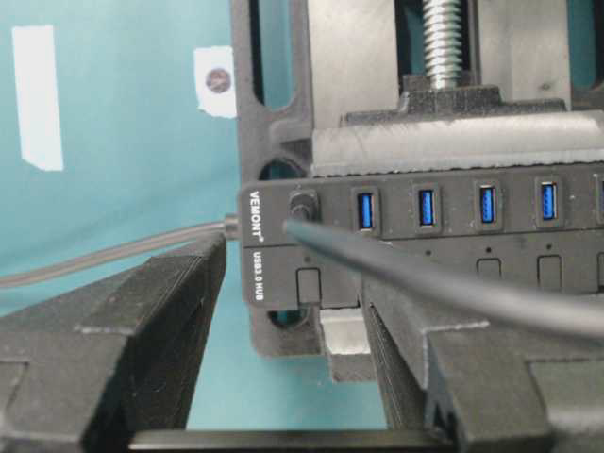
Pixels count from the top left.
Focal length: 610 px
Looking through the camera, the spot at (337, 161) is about 21.0 cm away.
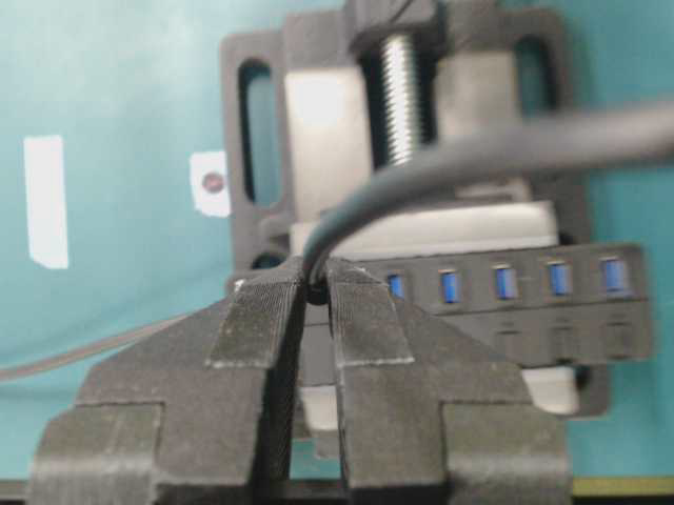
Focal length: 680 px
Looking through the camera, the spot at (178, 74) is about 32.4 cm away.
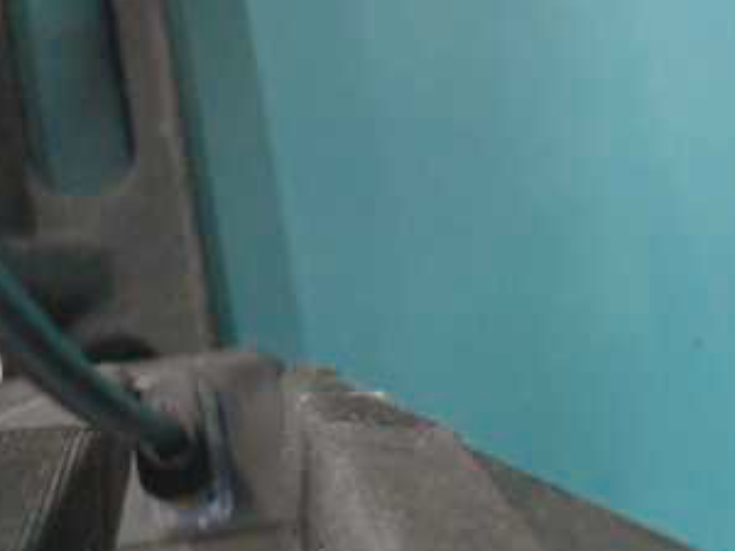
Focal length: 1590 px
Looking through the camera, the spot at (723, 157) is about 26.7 cm away.
